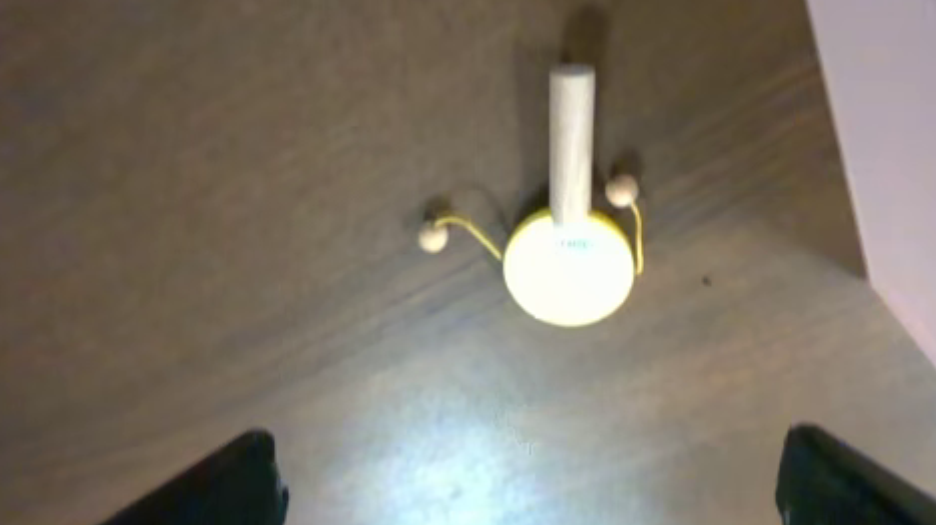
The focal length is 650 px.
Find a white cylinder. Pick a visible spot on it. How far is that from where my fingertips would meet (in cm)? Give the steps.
Where the fingertips would meet: pixel (530, 462), depth ~ 9.5 cm
White cylinder: pixel (572, 77), depth ~ 21.3 cm
Forward = object depth - fingertip depth = 21.3 - 9.5 = 11.8 cm
Right of the fingertips ~ 1.2 cm
Down from the fingertips ~ -8.4 cm
Distance = sqrt(forward**2 + right**2 + down**2) = sqrt(11.8**2 + 1.2**2 + (-8.4)**2) = 14.5 cm
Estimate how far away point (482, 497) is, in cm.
31.9
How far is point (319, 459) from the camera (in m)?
0.32
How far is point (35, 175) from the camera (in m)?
0.27
